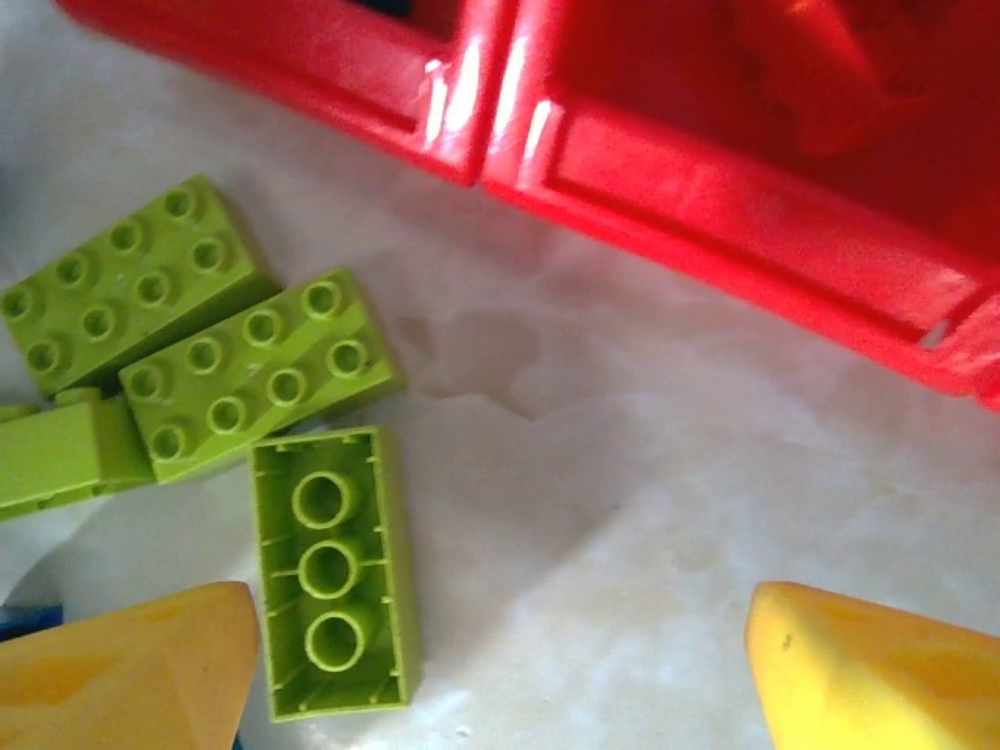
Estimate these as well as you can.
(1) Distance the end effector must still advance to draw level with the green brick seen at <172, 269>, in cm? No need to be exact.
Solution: 8 cm
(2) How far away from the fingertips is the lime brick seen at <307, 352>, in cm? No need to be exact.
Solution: 9 cm
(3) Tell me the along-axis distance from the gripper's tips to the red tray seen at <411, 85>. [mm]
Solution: 82 mm
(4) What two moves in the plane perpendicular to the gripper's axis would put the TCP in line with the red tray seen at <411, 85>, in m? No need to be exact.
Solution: left: 0.02 m, up: 0.07 m
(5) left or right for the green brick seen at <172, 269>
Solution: left
